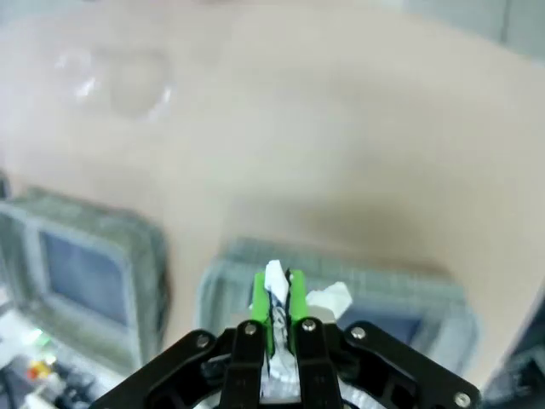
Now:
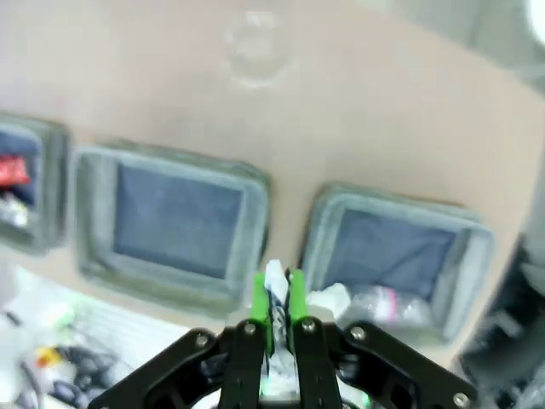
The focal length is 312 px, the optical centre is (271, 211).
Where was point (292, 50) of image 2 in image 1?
[173, 67]
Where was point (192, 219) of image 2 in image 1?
[101, 269]
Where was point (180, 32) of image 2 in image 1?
[70, 67]
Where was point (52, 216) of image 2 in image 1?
out of view
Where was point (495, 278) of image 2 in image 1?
[493, 357]
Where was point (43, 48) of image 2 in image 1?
out of view
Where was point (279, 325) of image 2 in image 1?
moved
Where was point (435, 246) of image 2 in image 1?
[394, 324]
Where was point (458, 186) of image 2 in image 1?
[434, 240]
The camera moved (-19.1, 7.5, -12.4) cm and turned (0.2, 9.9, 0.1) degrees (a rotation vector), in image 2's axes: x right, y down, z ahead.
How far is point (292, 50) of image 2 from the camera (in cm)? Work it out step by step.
Match in image 1: (173, 67)
Lens distortion: too large to triangulate
Depth by eye: about 41.1 cm
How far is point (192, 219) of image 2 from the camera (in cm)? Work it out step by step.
Match in image 1: (101, 269)
Lens distortion: too large to triangulate
Depth by eye: about 47.9 cm
